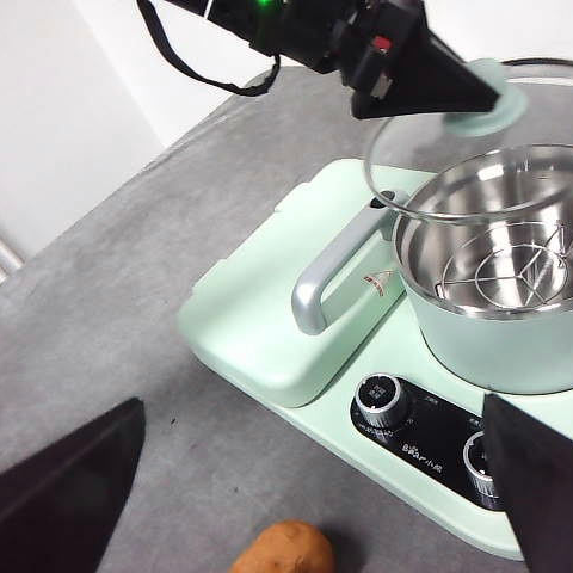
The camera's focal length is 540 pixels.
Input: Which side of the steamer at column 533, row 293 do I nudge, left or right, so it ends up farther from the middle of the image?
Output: left
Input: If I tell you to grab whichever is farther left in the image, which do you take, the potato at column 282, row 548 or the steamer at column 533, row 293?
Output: the potato
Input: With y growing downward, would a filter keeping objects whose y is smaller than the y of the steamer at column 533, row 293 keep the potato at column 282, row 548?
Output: no
